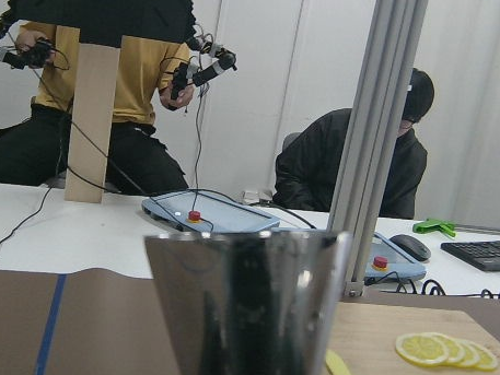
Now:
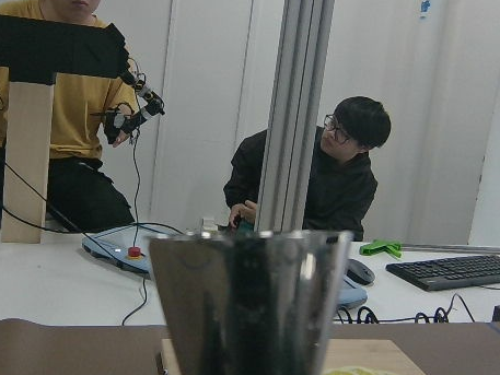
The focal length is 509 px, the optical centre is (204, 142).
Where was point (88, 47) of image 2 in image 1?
[155, 12]
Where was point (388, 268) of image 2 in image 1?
[444, 246]
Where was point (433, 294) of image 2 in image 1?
[490, 274]
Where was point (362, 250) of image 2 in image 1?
[415, 228]
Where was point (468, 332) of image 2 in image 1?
out of view
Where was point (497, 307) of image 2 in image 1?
out of view
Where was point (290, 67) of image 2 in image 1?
[382, 33]
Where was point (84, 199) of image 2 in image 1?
[141, 163]
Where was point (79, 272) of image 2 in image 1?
[141, 232]
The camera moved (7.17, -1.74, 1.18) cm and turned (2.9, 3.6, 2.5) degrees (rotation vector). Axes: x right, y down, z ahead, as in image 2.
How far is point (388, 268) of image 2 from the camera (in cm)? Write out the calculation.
Match in image 1: (444, 246)
Lens distortion: small
Without the rotation = (444, 246) rotated by (-2.9, -3.6, -2.5) degrees = (413, 260)
Shift in x = 413 - 388 = 25 px
Pixels from centre = 413 - 204 = 209 px
Depth = (focal length * move right - pixels from centre * move ahead) / shift = (509 * 7.17 - 209 * 1.18) / 25 = (3649.53 - 246.62) / 25 = 3402.91 / 25 = 136.1 cm
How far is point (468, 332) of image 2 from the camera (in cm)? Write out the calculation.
Match in image 1: out of view, so can't triangulate
Estimated depth ~ 80.6 cm
